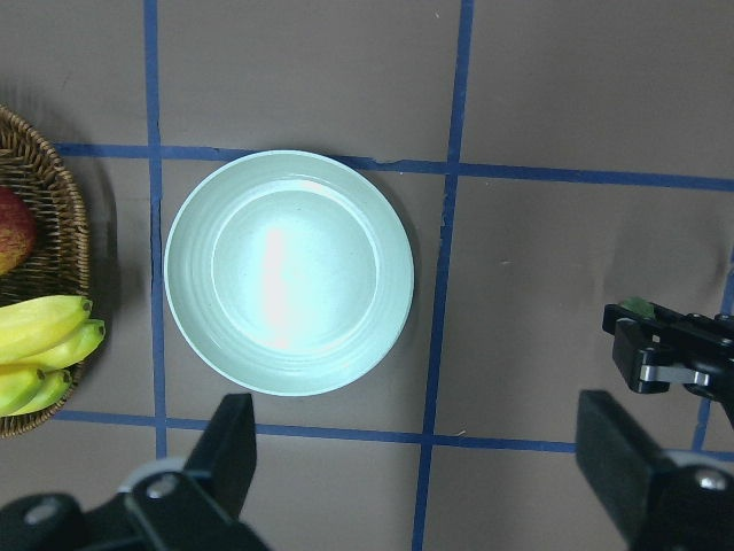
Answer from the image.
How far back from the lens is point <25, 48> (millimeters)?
About 414 millimeters.
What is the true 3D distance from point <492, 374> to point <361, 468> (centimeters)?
I get 14.6 centimeters.
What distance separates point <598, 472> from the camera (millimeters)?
It's about 130 millimeters away.
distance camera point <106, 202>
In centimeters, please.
Roughly 43.8 centimeters from the viewpoint.
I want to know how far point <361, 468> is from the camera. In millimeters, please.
Approximately 485 millimeters.
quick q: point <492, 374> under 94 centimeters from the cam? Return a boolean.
true
